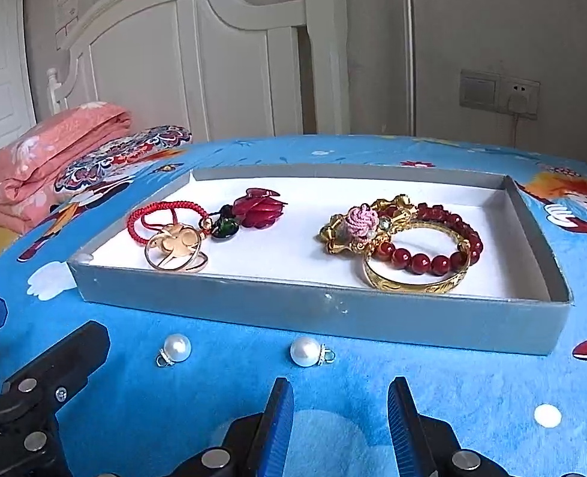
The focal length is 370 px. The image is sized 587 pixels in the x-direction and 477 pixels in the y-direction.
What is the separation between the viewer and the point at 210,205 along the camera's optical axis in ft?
1.072

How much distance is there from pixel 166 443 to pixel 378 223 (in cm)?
16.2

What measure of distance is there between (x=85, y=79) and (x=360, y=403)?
5.459ft

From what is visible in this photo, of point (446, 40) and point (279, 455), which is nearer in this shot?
point (279, 455)

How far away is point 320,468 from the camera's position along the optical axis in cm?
11.3

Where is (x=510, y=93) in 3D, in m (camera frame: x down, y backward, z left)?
(-0.334, -0.654, -0.445)

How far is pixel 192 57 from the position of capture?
986 mm

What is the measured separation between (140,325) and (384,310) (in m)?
0.139

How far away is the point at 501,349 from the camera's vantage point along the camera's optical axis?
144mm

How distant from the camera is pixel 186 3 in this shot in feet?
2.971

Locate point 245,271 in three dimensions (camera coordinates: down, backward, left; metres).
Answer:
(0.020, -0.233, 0.030)

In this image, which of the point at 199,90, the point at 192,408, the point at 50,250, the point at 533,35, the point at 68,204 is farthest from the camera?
the point at 199,90

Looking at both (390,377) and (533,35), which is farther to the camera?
(533,35)

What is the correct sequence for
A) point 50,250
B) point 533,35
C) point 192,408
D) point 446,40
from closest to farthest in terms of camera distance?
point 192,408 → point 50,250 → point 533,35 → point 446,40

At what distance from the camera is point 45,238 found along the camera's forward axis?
36.9cm

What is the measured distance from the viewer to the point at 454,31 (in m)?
0.661

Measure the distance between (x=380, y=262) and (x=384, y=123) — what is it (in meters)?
0.710

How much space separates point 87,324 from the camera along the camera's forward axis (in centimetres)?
12.8

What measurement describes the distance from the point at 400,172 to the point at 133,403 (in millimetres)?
251

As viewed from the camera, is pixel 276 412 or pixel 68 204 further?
pixel 68 204

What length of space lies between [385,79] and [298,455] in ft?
2.759

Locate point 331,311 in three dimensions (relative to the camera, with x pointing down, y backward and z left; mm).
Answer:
(33, -163, -17)

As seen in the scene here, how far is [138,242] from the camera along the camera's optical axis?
0.280m
